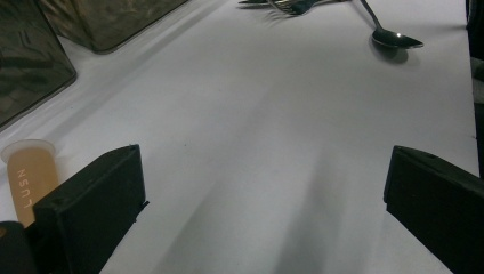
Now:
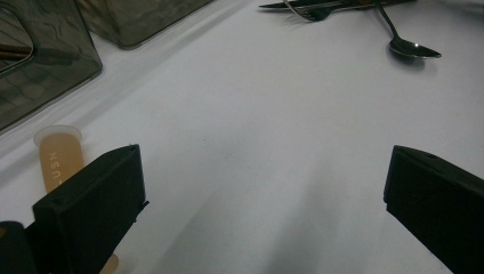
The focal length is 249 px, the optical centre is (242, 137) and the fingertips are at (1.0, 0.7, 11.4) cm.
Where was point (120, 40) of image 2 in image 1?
[94, 45]
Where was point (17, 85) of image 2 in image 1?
out of view
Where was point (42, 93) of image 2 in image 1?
[12, 105]
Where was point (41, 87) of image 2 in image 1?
[10, 99]
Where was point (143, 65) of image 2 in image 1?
[119, 70]
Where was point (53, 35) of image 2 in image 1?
[19, 43]
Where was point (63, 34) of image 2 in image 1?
[30, 42]
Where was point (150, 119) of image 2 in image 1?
[128, 126]
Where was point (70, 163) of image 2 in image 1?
[41, 180]
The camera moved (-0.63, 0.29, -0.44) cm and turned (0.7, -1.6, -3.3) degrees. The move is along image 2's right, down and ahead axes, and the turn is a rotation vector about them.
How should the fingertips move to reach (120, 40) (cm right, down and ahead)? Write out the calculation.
Same point in image 1: (94, 45)
Lens distortion: small
Corrected for the turn = (94, 45) rotated by (-0.7, 1.6, 3.3) degrees = (109, 42)
Parallax in x = 109 - 120 = -11 px
Pixels from centre = 109 - 242 = -133 px
Depth = (focal length · move right - pixels from centre · move ahead) / parallax = (249 · (-0.63) - (-133) · (-0.44)) / (-11) = (-156.87 - 58.52) / (-11) = -215.39 / (-11) = 19.6 cm
Right of the camera = (x - centre x) · depth / focal length = (120 - 242) · 19.6 / 249 = -9.6 cm
Down from the camera = (y - centre y) · depth / focal length = (40 - 137) · 19.6 / 249 = -7.6 cm
From the fingertips = (right, down, depth) - fingertips = (-9.6, -7.6, 19.6) - (1.0, 0.7, 11.4) = (-10.6, -8.3, 8.2) cm
Between the fingers? no
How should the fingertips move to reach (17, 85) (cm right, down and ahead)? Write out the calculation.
Same point in image 1: out of view, so can't triangulate
Depth by eye ≈ 13.7 cm
Right of the camera = (x - centre x) · depth / focal length = (17 - 242) · 13.7 / 249 = -12.4 cm
Down from the camera = (y - centre y) · depth / focal length = (85 - 137) · 13.7 / 249 = -2.9 cm
From the fingertips = (right, down, depth) - fingertips = (-12.4, -2.9, 13.7) - (1.0, 0.7, 11.4) = (-13.4, -3.6, 2.3) cm
Between the fingers? no
